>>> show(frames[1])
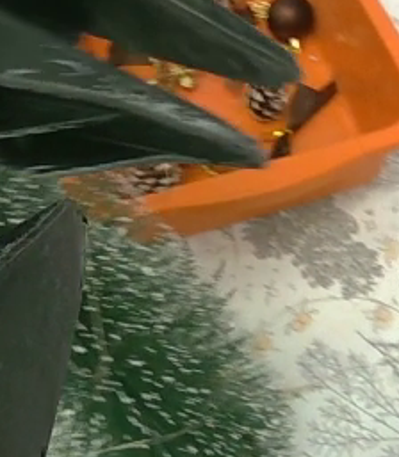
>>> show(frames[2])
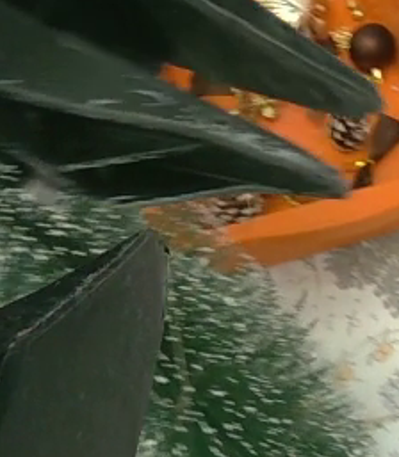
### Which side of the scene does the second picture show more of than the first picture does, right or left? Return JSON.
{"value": "left"}

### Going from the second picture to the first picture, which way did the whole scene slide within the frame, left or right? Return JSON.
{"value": "left"}

